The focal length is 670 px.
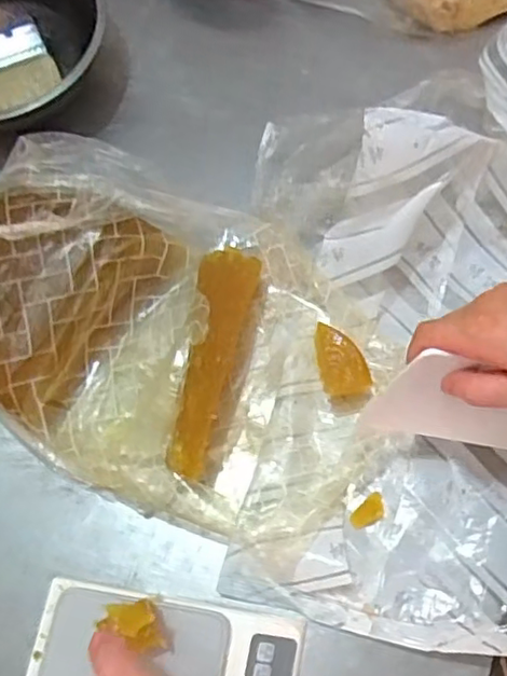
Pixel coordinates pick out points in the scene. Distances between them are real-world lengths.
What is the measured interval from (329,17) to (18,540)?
553mm

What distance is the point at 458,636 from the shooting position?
0.45 meters

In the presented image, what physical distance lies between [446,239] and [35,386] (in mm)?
353

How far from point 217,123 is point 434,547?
1.436 feet

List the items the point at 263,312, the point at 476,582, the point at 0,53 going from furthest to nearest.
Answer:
the point at 0,53, the point at 263,312, the point at 476,582

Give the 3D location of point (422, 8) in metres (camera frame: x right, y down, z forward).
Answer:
(0.160, -0.308, 0.657)

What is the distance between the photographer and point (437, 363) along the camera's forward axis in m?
0.42

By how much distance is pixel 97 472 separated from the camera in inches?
20.68

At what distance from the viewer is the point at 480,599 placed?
1.534ft

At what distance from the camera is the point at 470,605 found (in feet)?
1.53

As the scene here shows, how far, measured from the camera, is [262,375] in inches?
21.99

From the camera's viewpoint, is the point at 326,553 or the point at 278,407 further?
the point at 278,407

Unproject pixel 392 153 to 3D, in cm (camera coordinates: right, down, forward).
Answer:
(10.5, -13.7, 51.6)

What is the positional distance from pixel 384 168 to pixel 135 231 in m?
0.20

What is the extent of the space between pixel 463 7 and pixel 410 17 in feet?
0.16

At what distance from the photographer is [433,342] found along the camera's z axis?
0.41 meters

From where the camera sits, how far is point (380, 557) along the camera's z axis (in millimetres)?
493

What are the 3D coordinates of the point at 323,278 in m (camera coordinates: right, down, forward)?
(0.059, -0.048, 0.563)

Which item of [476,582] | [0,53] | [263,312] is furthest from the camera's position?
[0,53]

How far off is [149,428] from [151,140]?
284 millimetres

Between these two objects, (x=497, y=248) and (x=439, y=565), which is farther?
(x=497, y=248)

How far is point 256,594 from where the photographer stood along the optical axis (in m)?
0.49

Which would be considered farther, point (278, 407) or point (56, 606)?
point (278, 407)
